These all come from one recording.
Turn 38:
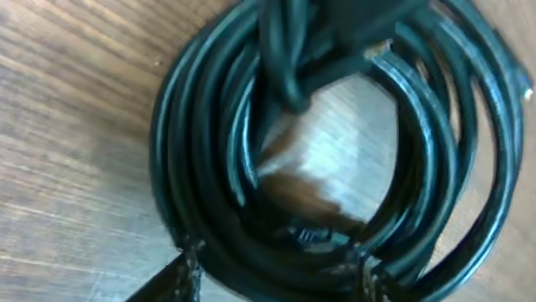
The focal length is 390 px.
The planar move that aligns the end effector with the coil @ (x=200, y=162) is 22 mm left and 19 mm up.
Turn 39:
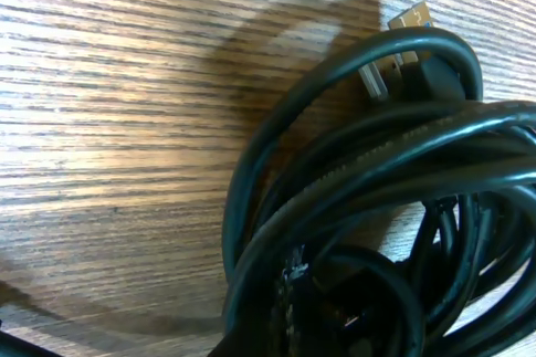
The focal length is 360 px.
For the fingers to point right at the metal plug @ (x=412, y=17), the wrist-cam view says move up.
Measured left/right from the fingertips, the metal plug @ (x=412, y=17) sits 36 mm right.
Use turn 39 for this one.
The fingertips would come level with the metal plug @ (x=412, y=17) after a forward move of 38 mm.
